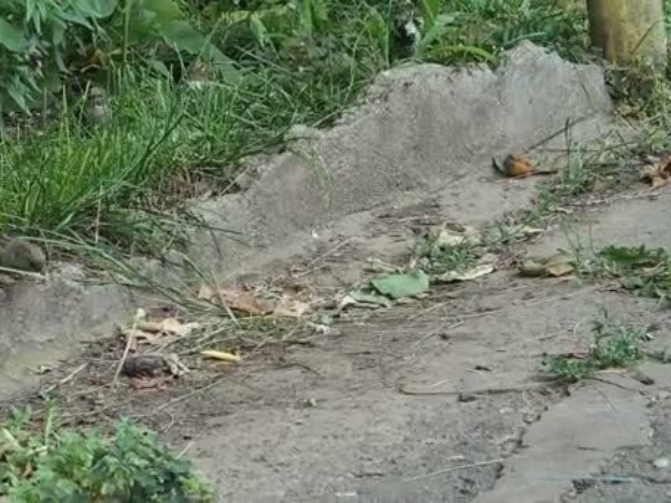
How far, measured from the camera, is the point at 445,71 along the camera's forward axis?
5410mm

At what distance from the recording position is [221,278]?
14.2 ft

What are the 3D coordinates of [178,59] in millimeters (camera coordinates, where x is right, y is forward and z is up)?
(-559, 5187, 685)

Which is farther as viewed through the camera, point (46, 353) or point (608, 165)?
point (608, 165)

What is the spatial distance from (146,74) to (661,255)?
1.97m

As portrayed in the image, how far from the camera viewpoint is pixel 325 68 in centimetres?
524

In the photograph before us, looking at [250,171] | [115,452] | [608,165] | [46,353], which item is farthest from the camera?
[608,165]

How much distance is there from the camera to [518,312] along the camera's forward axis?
3.89 meters

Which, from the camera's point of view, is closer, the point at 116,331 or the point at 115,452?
the point at 115,452

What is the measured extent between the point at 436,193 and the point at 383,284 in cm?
107

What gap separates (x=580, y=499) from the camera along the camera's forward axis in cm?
262

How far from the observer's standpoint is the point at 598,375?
326 centimetres

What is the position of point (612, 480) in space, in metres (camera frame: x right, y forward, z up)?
(0.51, 2.69, -0.42)

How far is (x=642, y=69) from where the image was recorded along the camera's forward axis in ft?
20.2

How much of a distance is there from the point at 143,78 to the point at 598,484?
2807 millimetres

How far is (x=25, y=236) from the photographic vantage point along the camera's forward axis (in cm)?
388

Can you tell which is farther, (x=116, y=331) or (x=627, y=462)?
(x=116, y=331)

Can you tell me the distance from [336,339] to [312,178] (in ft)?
3.45

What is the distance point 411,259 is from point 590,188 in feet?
3.40

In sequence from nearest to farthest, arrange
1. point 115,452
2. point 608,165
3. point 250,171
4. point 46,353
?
point 115,452 < point 46,353 < point 250,171 < point 608,165

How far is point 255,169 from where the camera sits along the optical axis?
15.1ft

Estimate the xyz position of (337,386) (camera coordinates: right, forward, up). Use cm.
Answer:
(1, 343, -32)

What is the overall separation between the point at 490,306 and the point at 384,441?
1.04m
